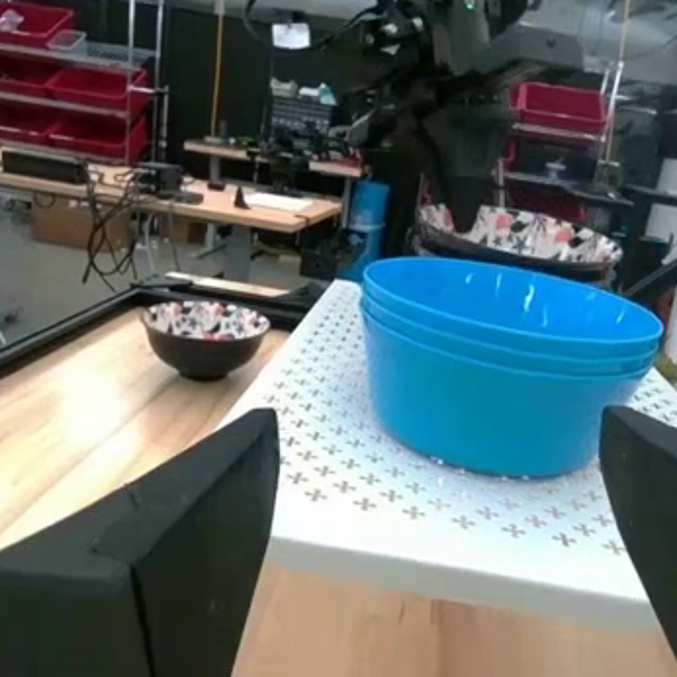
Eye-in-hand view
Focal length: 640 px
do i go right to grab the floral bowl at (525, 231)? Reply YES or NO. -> YES
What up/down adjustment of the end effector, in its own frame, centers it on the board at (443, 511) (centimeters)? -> 7.3 cm down
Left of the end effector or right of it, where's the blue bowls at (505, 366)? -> Right
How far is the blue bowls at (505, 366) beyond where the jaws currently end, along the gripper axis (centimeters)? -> 9.6 cm
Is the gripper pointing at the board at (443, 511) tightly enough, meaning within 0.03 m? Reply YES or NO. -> NO
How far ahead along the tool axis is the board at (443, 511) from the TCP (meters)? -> 0.081 m
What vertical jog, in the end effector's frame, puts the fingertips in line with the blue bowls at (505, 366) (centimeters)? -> 2.7 cm down
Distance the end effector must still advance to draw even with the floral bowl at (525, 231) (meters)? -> 0.324 m
